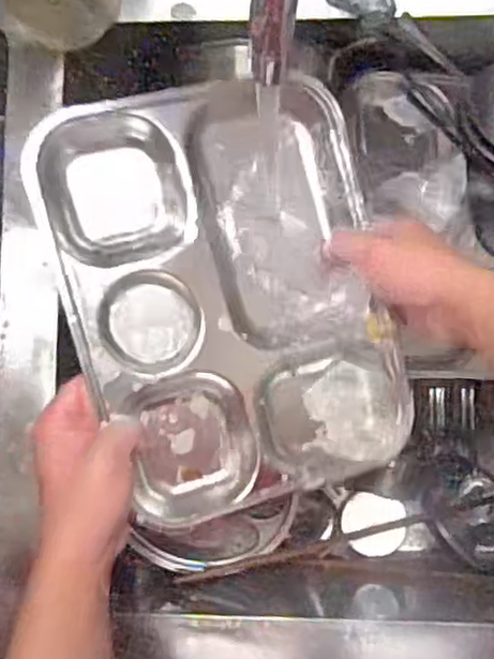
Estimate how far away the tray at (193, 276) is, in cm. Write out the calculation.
Edge pixels: (167, 90), (293, 493)
Physical span ≈ 31.1 cm
Span in pixels = √((293 - 167)² + (493 - 90)²) = 422 px
Focal length ≈ 750 px
Distance = focal length · physical span / span in pixels = 750 · 31.1 / 422 = 55.3 cm
